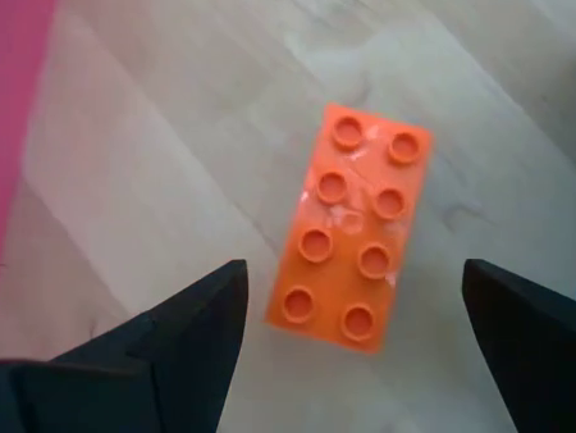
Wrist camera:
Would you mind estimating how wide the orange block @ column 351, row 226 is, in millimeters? 30 mm
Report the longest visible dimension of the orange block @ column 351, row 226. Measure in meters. 0.062 m
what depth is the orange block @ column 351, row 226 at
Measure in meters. 0.111 m
